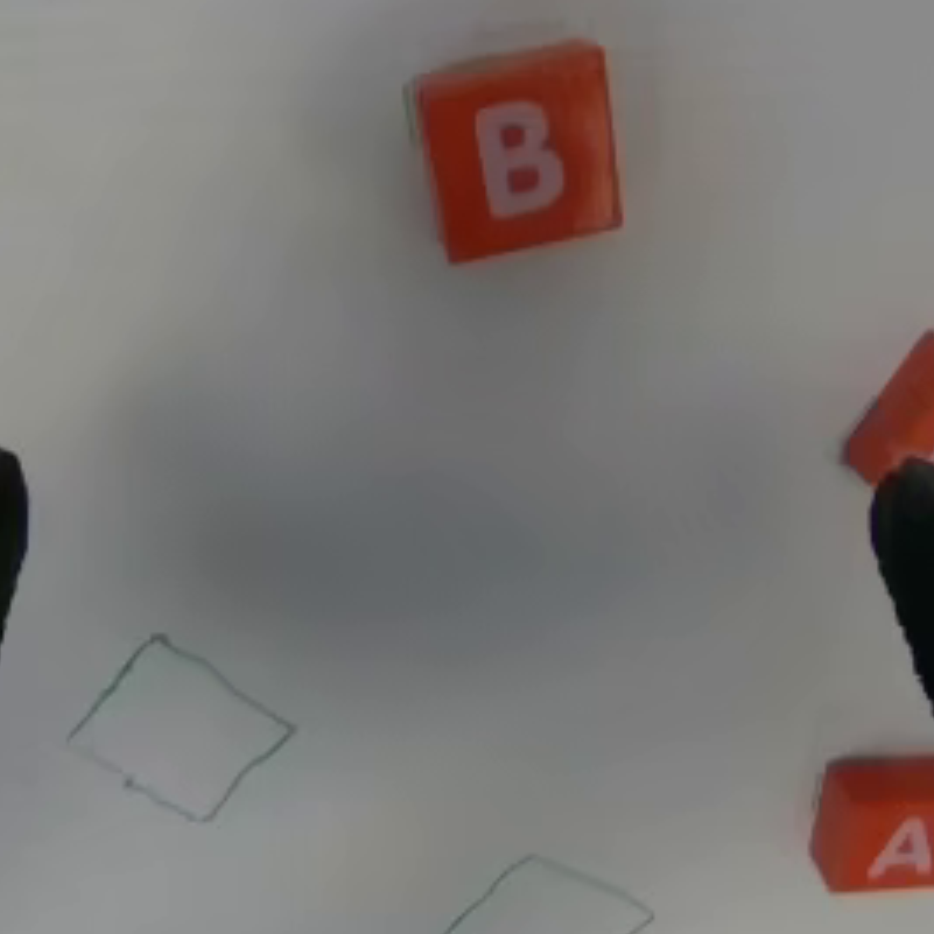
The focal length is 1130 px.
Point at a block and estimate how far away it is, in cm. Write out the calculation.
Pixel: (508, 113)
Edge pixels: (502, 57), (542, 241)
Span in the image = √((542 - 502)² + (241 - 57)²) = 188 px
Real span ≈ 3.0 cm
Distance = focal length · real span / span in the image = 1130 · 3.0 / 188 = 18.0 cm
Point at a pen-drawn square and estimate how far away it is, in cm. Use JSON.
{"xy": [550, 921], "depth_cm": 29.0}
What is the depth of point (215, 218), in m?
0.200
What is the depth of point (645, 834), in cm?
27.7
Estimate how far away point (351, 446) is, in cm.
22.3
